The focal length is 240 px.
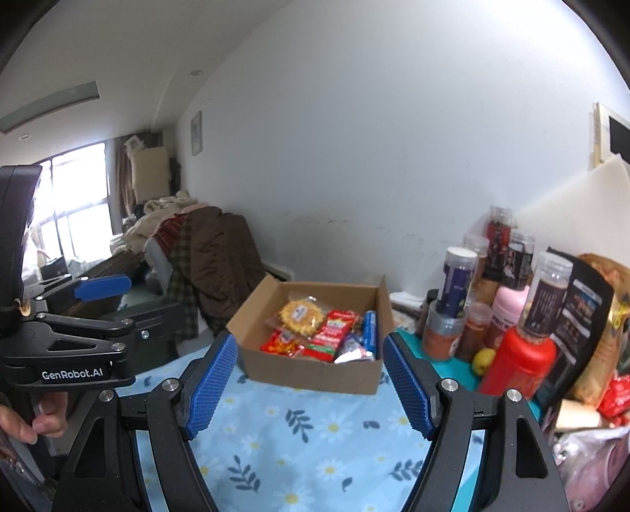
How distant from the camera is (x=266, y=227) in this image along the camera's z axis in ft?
3.910

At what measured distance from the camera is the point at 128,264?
0.926 meters

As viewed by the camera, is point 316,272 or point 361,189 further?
point 316,272

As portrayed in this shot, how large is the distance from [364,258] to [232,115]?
1.171m

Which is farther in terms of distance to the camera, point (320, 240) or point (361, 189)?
point (320, 240)

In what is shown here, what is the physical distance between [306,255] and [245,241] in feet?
0.894

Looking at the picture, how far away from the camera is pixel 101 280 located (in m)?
0.148

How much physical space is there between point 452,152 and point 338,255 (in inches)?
20.32

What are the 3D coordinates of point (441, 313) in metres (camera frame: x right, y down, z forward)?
(0.229, 0.101, 0.391)

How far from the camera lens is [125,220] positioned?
2.167 meters

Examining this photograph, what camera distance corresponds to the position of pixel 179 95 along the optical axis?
5.285ft

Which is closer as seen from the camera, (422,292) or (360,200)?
(422,292)

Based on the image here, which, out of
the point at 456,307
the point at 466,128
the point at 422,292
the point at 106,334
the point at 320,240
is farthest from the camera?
the point at 320,240

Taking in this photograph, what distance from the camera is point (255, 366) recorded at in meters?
0.373

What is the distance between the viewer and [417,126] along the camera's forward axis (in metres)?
0.524

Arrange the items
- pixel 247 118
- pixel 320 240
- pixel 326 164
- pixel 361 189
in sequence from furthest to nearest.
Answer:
pixel 247 118 → pixel 320 240 → pixel 326 164 → pixel 361 189

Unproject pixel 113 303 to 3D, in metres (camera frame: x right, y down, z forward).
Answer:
(-1.025, 0.225, 0.909)

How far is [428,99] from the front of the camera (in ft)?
1.552

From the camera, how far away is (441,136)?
0.485m

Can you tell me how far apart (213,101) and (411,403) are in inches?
76.42

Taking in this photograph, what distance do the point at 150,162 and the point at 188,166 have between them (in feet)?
2.401

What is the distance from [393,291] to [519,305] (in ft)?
1.356

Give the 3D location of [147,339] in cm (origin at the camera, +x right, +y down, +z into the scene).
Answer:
(-9.4, 4.5, 10.7)
